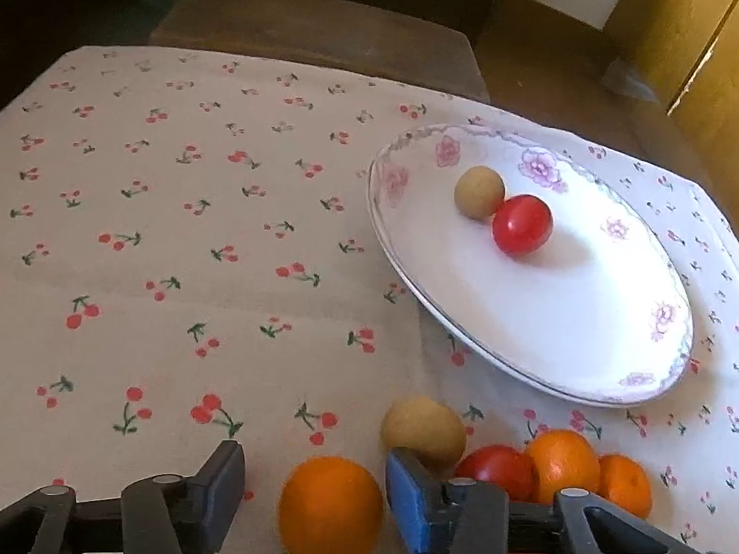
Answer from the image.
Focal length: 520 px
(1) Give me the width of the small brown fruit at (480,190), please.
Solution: ~2.6cm
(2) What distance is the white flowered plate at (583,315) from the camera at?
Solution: ~24.3cm
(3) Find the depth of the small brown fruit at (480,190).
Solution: ~25.2cm
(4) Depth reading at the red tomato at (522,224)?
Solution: ~23.8cm
